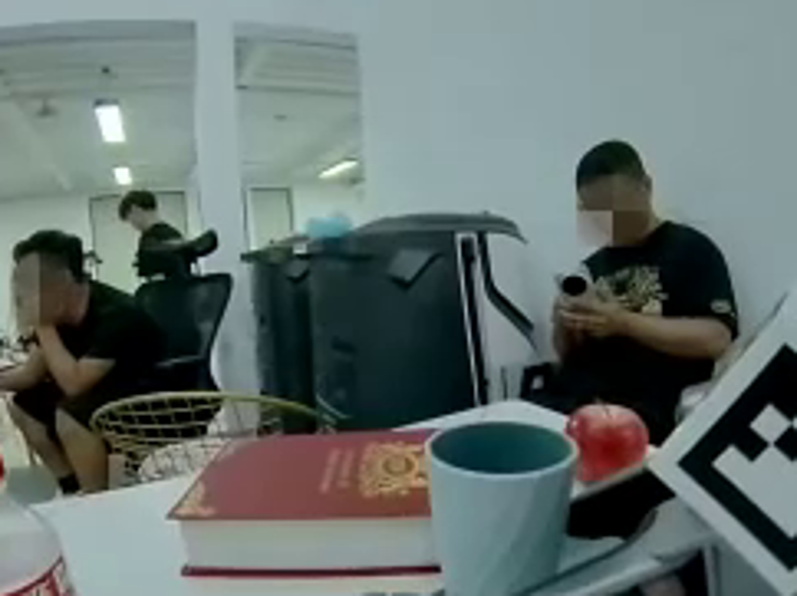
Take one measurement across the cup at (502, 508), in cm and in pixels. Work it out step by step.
Real size: about 6.7 cm
Endpoints: (433, 508), (568, 508)
Apparent size = 568 - 433 = 135 px
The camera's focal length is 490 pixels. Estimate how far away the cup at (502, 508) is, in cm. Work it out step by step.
Distance from the camera = focal length * real size / apparent size = 490 * 6.7 / 135 = 24.3 cm
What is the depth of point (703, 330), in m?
1.019
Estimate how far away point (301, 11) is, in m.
2.636
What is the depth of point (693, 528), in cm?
15.8
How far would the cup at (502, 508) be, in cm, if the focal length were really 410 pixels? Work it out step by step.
Distance from the camera = focal length * real size / apparent size = 410 * 6.7 / 135 = 20.3 cm
